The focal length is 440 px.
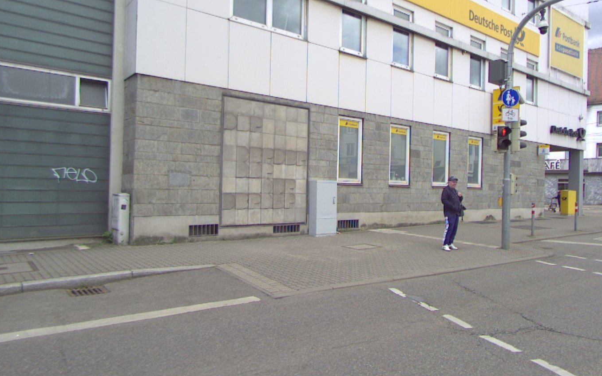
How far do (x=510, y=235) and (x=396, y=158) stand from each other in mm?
4213

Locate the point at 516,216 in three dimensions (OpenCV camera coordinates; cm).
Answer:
(877, 113, 1809)

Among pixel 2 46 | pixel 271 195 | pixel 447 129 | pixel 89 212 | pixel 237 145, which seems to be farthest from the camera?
pixel 447 129

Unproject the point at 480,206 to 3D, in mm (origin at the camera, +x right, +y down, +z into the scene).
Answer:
(7231, 719, 17850)

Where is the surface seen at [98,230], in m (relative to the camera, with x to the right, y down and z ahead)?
(-4.38, 0.88, 9.38)

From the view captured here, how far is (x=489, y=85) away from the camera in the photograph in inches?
704

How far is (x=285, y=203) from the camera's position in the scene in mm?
11648

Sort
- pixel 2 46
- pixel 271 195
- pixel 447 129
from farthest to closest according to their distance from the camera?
pixel 447 129, pixel 271 195, pixel 2 46

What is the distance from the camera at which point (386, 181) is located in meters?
14.2

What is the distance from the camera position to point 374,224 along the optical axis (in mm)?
13752

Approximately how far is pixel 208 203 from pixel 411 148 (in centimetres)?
778

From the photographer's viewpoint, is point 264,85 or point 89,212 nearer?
point 89,212

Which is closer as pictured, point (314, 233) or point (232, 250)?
point (232, 250)

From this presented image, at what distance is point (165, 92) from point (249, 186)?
9.73ft

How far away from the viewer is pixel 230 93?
413 inches

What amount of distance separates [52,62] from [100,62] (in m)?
0.98

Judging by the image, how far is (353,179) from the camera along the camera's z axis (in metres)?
13.3

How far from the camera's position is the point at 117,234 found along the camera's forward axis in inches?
361

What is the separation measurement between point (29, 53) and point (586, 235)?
15264mm

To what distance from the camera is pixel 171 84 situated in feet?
31.4

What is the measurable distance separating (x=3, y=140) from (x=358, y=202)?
912cm

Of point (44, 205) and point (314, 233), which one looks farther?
point (314, 233)

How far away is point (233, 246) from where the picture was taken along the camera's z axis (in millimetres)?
9037
